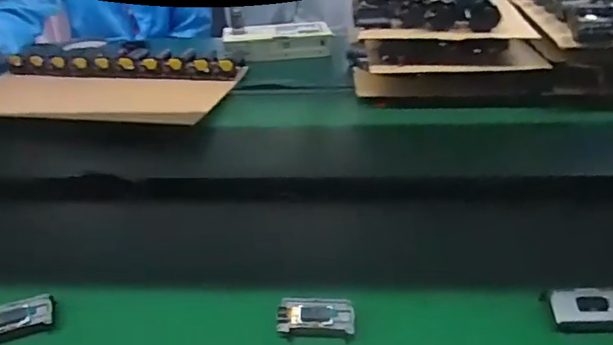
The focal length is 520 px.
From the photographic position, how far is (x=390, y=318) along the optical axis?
59.1 centimetres

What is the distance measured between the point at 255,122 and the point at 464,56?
38.4cm

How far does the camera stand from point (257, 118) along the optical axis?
950mm

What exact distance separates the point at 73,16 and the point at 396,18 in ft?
2.984

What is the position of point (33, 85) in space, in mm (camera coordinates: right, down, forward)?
(-642, -204, 1227)

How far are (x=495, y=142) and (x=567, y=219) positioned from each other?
6.00 inches

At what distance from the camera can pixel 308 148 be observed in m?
0.979

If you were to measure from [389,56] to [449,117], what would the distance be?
186mm

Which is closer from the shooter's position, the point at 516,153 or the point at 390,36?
the point at 516,153

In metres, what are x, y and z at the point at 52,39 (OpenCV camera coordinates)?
(-0.621, -0.325, 1.275)

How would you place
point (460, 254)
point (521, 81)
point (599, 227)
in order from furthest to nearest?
point (521, 81) > point (460, 254) > point (599, 227)

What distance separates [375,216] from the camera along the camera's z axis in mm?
811

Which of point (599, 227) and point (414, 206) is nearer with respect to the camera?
point (599, 227)

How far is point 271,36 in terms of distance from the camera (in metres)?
1.097

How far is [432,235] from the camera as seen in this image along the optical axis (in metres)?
0.782

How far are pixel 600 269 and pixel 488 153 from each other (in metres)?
0.218

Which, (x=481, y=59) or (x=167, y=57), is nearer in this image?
(x=481, y=59)

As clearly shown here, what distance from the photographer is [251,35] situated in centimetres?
110.6

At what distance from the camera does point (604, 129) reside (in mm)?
768

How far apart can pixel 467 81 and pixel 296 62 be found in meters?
0.384

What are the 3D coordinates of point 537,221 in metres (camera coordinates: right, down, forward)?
(0.315, 0.067, 0.710)

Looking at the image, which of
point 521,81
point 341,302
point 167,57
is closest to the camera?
point 341,302

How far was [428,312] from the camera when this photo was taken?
22.98 inches
